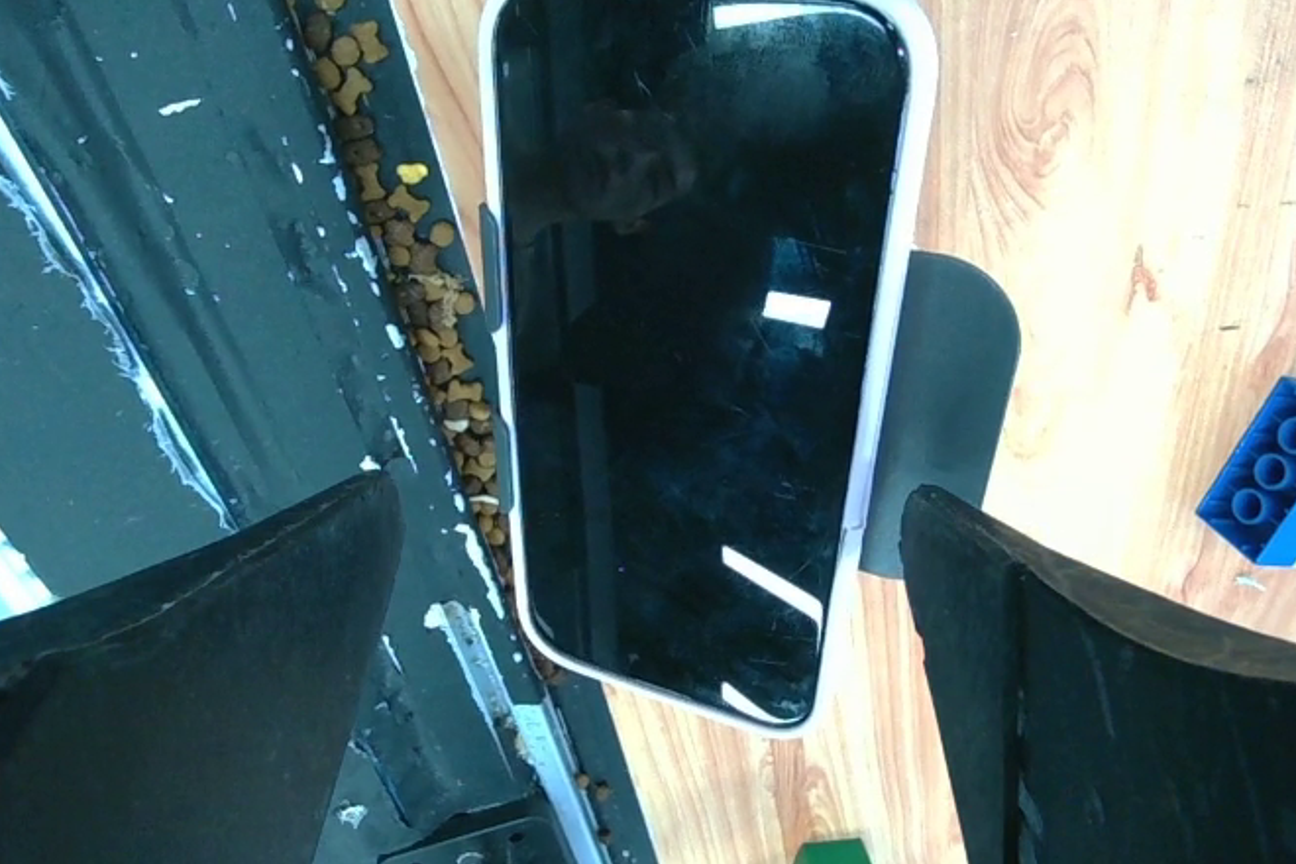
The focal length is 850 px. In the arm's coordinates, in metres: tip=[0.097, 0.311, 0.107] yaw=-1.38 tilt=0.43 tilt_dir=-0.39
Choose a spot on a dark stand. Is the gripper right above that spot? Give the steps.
Dark stand: at (957, 399)
Where the gripper would land: (630, 445)
Offset right in the picture ≈ 0.055 m
Offset up in the picture ≈ 0.015 m
Picture right, in the arm's axes = (cos(yaw), sin(yaw)) = (cos(-1.38), sin(-1.38)) = (0.190, -0.982)
Picture up, in the arm's axes = (-sin(yaw), cos(yaw)) = (0.982, 0.190)
Move = offset right · picture right + offset up · picture up = 0.055 · (0.190, -0.982) + 0.015 · (0.982, 0.190) = (0.025, -0.051) m
Goal = tip + move = (0.097, 0.311) + (0.025, -0.051) = (0.122, 0.260) m
Distance to move = √(0.025² + (-0.051)²) = 0.057 m
Lined up (within 0.02 m)? 0.057 ≥ 0.02, so no
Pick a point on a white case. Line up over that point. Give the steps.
White case: at (702, 319)
Where the gripper would land: (630, 445)
Offset right in the picture ≈ 0.013 m
Offset up in the picture ≈ 0.028 m
Picture right, in the arm's axes = (cos(yaw), sin(yaw)) = (cos(-1.38), sin(-1.38)) = (0.190, -0.982)
Picture up, in the arm's axes = (-sin(yaw), cos(yaw)) = (0.982, 0.190)
Move = offset right · picture right + offset up · picture up = 0.013 · (0.190, -0.982) + 0.028 · (0.982, 0.190) = (0.030, -0.007) m
Goal = tip + move = (0.097, 0.311) + (0.030, -0.007) = (0.127, 0.304) m
Distance to move = √(0.030² + (-0.007)²) = 0.031 m
Lined up already (within 0.02 m)? 0.031 ≥ 0.02, so no
